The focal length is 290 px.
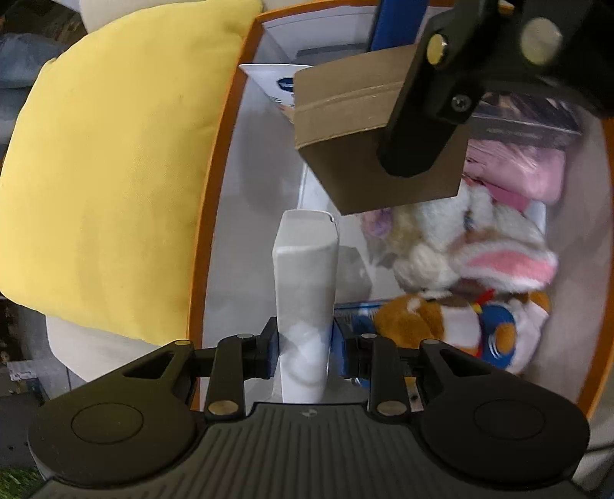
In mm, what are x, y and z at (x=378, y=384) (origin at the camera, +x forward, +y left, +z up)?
(72, -16, -34)

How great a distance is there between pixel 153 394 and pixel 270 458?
0.035 m

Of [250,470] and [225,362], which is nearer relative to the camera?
[250,470]

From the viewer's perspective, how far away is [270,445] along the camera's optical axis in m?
0.050

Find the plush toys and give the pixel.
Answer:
[461, 269]

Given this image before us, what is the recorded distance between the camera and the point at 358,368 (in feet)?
0.338

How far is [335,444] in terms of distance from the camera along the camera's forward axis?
0.165 ft

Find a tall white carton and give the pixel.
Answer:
(305,292)

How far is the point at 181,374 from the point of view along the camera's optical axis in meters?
0.075

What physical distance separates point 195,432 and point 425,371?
0.232 ft

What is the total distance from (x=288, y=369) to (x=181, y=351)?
55 mm

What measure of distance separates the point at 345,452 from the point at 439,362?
1.79 inches

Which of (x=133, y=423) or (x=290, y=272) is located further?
(x=290, y=272)

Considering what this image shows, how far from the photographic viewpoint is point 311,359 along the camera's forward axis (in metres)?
0.123

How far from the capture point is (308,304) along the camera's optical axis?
10.9cm

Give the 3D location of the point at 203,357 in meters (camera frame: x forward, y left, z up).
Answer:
(0.091, 0.039, -0.034)

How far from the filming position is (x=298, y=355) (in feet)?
0.401

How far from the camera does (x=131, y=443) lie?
41mm

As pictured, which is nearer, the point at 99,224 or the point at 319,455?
the point at 319,455
